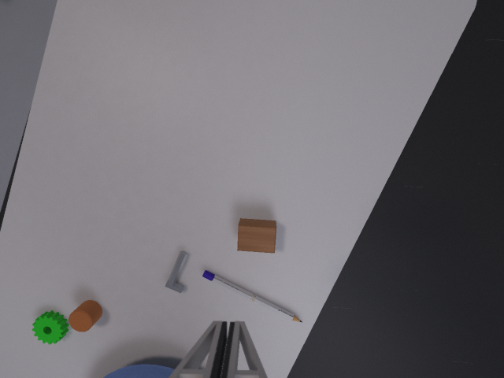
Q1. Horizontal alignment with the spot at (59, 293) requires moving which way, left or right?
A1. Left

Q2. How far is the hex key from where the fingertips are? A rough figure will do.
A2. 233 mm

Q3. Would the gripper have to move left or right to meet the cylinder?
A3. Left

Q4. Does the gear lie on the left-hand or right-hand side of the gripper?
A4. Left

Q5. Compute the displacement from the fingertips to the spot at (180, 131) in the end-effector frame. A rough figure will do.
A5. Left: 71 mm, up: 99 mm, forward: 204 mm

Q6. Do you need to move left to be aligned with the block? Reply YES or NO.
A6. NO

